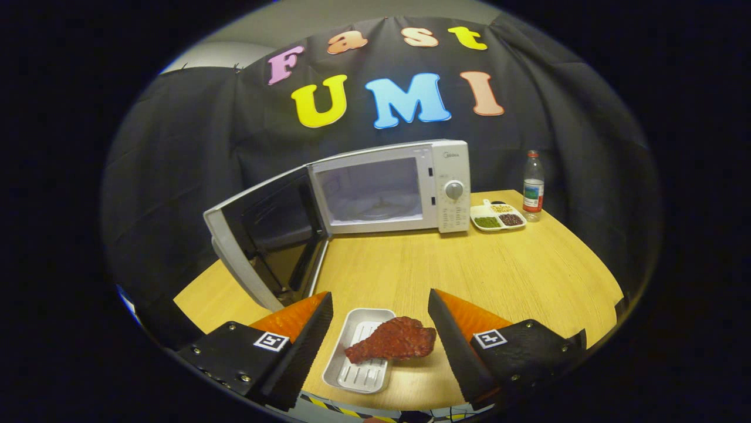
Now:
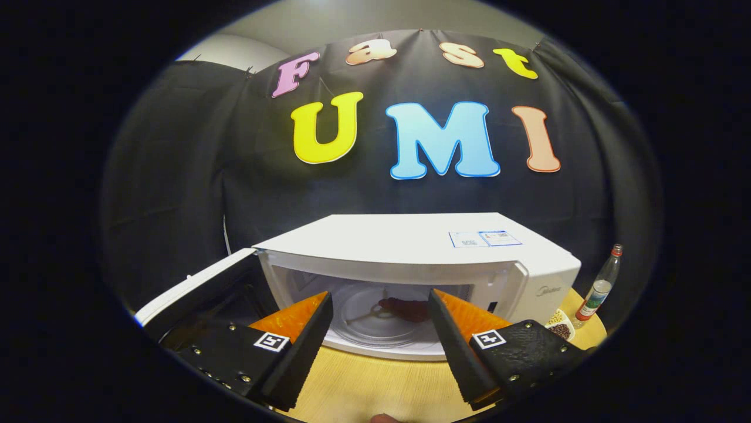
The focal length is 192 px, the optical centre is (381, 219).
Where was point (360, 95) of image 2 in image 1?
[344, 76]
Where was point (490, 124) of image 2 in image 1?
[441, 86]
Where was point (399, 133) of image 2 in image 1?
[377, 99]
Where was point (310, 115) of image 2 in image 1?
[307, 94]
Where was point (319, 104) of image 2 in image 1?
[313, 86]
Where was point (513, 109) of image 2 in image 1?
[461, 74]
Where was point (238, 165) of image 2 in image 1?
[251, 140]
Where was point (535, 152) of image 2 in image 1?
[480, 102]
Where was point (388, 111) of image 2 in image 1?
[367, 86]
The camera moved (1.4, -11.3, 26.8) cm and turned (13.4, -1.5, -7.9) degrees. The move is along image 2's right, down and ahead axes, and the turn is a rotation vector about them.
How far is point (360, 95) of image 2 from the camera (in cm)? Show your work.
Match in image 1: (344, 76)
Lens distortion: too large to triangulate
Depth ≈ 55.9 cm
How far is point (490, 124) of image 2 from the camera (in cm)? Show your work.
Match in image 1: (441, 86)
Lens distortion: too large to triangulate
Depth ≈ 46.2 cm
